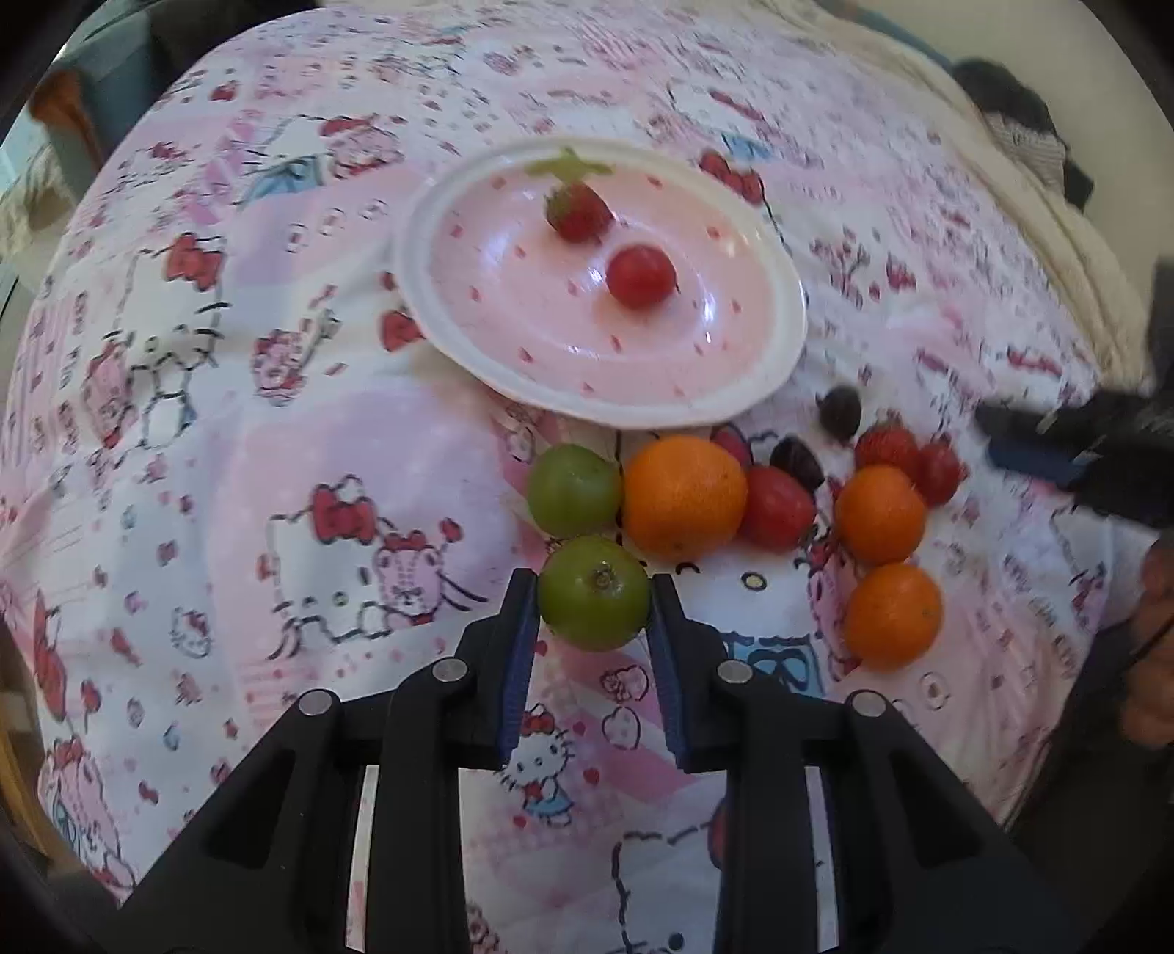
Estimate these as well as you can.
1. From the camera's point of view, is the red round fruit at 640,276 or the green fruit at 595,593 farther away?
red round fruit
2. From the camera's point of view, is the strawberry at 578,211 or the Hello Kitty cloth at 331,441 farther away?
strawberry
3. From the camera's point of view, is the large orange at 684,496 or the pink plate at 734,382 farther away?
pink plate
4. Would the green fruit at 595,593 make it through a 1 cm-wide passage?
No.
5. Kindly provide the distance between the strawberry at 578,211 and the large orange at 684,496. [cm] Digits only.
15.3
